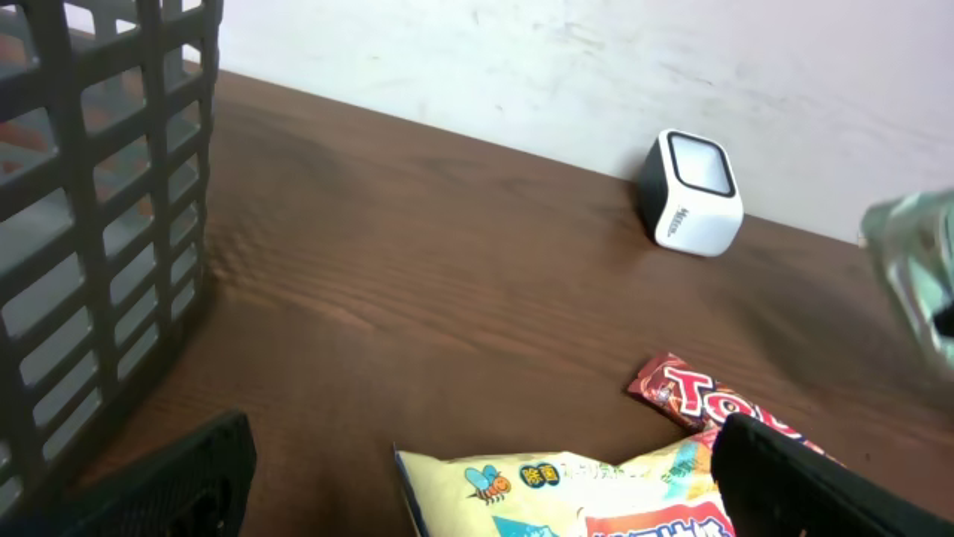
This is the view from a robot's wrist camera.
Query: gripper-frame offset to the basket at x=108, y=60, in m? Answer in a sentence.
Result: It's 0.097 m to the left, 0.066 m up and 0.066 m forward.
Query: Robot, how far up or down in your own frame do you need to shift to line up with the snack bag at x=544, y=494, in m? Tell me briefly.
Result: 0.101 m down relative to the gripper axis.
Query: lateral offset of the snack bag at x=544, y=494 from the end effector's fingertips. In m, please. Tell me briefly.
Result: 0.028 m to the right, approximately.
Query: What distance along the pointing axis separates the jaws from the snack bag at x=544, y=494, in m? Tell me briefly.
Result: About 0.069 m along the axis.
